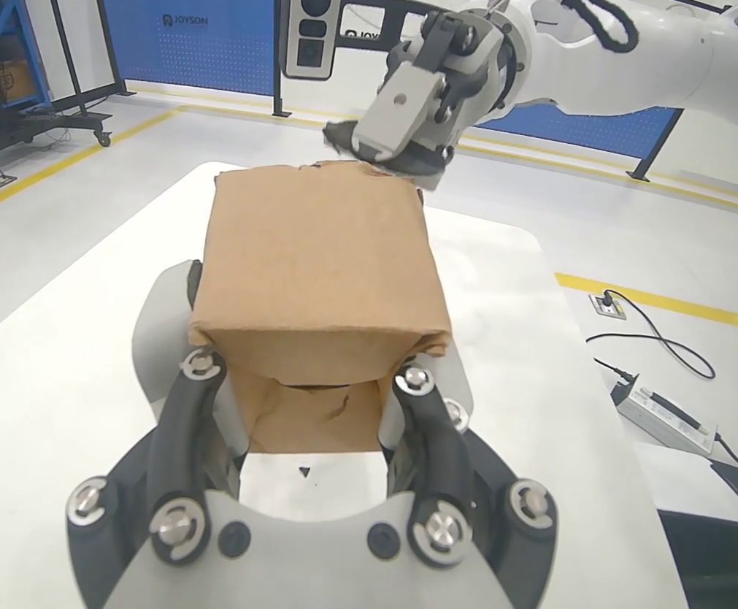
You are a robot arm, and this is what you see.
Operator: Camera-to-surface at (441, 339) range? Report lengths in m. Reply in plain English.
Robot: From the viewpoint of this photo, the surface at (441, 339) is 0.10 m away.
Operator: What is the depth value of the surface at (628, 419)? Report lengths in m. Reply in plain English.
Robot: From the lens, the surface at (628, 419) is about 1.16 m away.
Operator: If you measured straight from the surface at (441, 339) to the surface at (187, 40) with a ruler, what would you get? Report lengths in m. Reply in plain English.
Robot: The distance from the surface at (441, 339) to the surface at (187, 40) is 3.49 m.
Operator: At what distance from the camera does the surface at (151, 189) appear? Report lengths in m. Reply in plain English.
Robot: The camera is separated from the surface at (151, 189) by 1.63 m.
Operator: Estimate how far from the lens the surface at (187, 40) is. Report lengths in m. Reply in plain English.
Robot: Relative to the camera, the surface at (187, 40) sits at a depth of 2.46 m.
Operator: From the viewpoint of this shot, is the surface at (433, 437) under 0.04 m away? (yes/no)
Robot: No.
